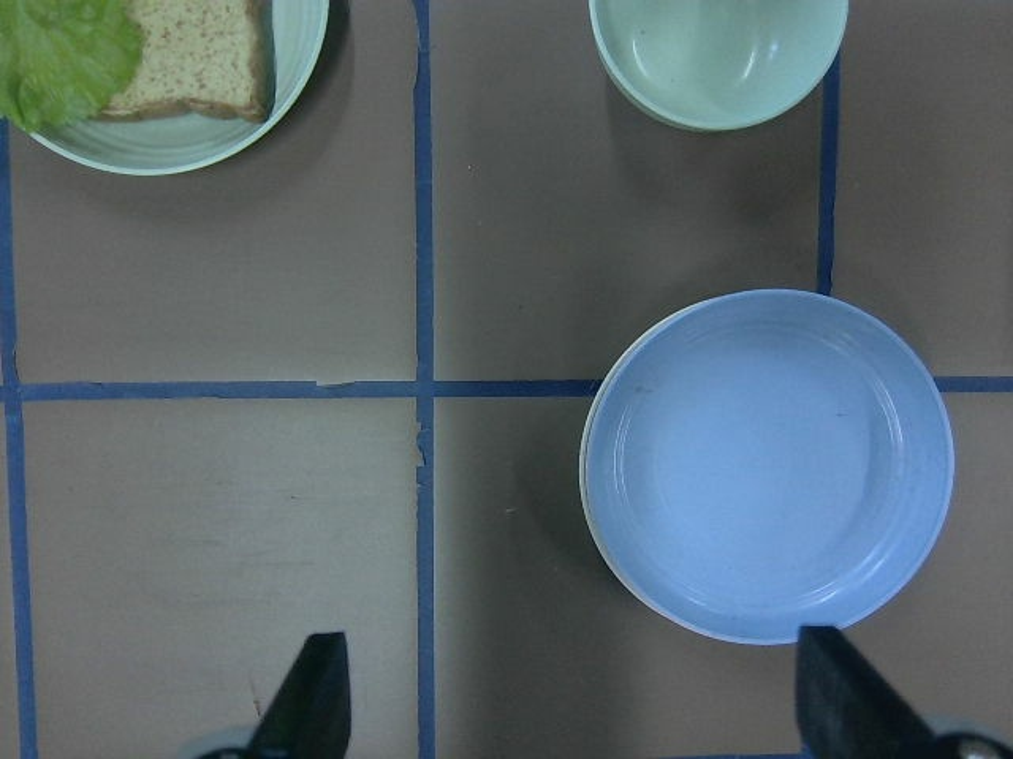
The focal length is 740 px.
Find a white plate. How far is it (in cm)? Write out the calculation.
Location: (768, 443)
Opposite edges: (586, 516), (946, 415)
Size in pixels = sqrt((946 - 586)^2 + (516 - 415)^2) = 374 px
Actual size: about 21.5 cm
Depth = focal length * actual size / size in pixels = 740 * 21.5 / 374 = 42.5 cm
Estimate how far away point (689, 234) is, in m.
0.450
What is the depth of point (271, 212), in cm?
43.8
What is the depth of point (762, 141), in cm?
44.6
